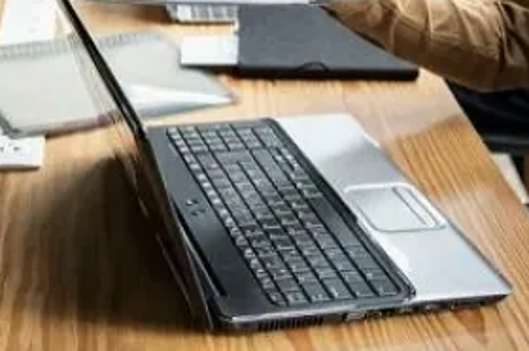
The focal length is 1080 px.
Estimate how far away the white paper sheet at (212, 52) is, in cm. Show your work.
Opposite edges: (179, 52), (238, 50)
Physical size ≈ 7.4 cm
Size in the image = √((238 - 179)² + (52 - 50)²) = 59 px
Depth = focal length × physical size / size in the image = 1080 × 7.4 / 59 = 135.5 cm
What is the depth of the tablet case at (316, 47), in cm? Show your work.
Opposite edges: (237, 65), (418, 68)
Physical size ≈ 22.5 cm
Size in the image = √((418 - 237)² + (68 - 65)²) = 181 px
Depth = focal length × physical size / size in the image = 1080 × 22.5 / 181 = 134.3 cm
